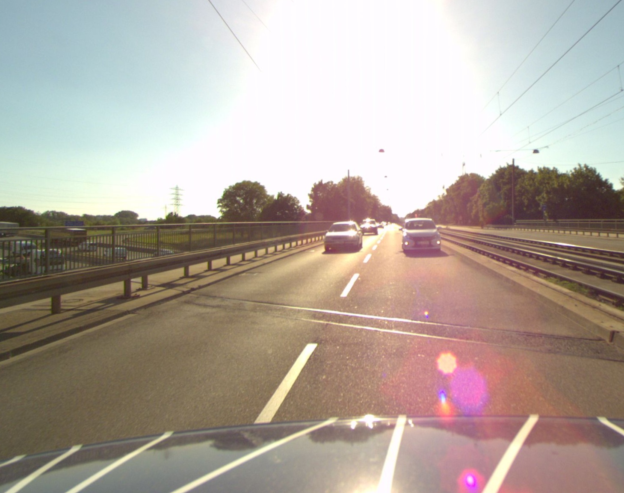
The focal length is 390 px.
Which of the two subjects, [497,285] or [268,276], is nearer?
[497,285]

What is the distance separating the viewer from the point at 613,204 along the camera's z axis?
43.6m

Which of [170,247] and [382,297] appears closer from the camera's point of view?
[382,297]

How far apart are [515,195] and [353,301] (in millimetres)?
63871

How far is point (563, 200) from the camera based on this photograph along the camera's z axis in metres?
46.0

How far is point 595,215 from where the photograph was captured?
44.4 meters

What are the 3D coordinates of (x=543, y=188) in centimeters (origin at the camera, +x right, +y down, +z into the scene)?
(3341, -827, 4997)

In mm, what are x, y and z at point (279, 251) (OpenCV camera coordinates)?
(-1386, 195, 20428)

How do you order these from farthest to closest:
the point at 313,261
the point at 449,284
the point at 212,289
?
the point at 313,261, the point at 212,289, the point at 449,284

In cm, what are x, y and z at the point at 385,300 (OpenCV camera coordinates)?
(152, 109, 782)

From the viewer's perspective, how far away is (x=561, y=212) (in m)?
45.7

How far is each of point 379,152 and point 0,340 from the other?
30.9 meters

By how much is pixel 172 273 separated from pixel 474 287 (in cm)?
695

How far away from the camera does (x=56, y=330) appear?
7059 millimetres

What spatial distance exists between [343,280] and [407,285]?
209cm

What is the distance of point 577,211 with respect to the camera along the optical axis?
44835 millimetres

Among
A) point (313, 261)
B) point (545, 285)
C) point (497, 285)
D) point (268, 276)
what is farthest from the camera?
point (313, 261)

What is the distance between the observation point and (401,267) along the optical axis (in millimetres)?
12368

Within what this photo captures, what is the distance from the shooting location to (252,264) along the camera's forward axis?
15030 mm

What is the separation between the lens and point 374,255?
16.9 m

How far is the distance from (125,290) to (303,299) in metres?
3.37

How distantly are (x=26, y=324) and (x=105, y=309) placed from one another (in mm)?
1137
